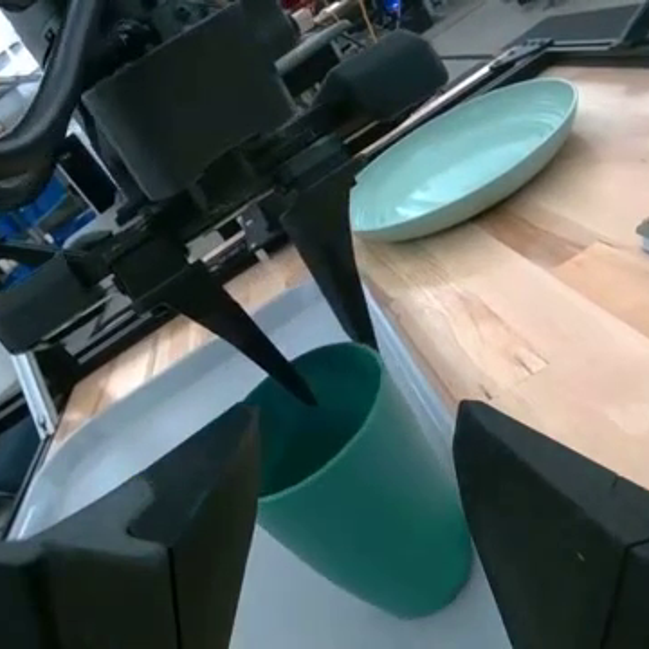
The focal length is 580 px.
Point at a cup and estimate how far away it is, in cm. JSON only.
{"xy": [359, 505], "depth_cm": 20.8}
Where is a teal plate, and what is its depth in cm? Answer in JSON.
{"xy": [471, 155], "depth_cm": 62.2}
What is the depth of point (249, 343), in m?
0.230
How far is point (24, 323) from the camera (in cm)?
20.4
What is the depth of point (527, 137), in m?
0.570
